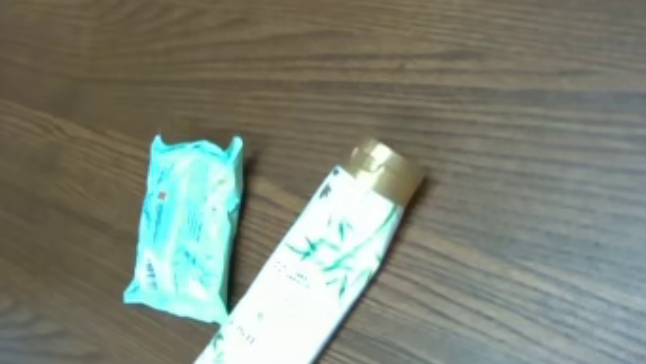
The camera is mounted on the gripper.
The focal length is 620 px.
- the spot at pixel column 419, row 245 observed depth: 38 centimeters
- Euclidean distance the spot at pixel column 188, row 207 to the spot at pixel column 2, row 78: 31 centimeters
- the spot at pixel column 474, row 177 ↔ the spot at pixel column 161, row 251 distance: 22 centimeters
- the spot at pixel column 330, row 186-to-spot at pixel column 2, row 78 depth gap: 23 centimeters
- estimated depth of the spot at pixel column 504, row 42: 40 centimeters
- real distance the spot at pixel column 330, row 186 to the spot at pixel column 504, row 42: 15 centimeters
